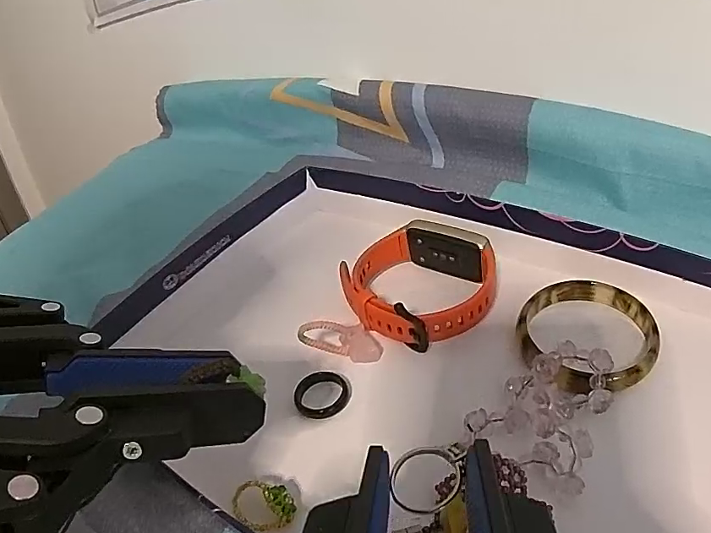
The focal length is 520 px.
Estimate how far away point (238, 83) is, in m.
0.437
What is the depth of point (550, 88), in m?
0.309
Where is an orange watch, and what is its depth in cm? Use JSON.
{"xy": [461, 254], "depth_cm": 23.9}
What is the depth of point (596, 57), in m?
0.278
